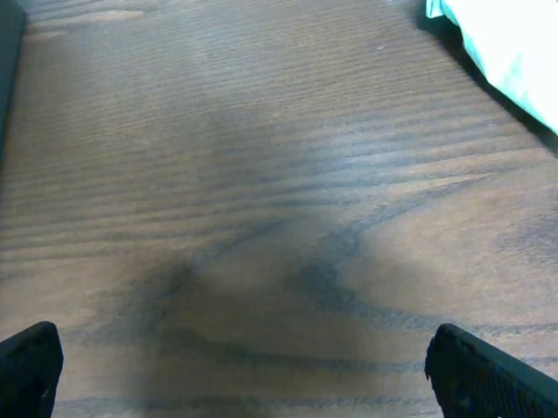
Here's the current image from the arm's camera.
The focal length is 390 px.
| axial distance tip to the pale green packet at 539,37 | 12.7 centimeters |
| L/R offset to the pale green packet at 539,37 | 14.2 centimeters to the right |
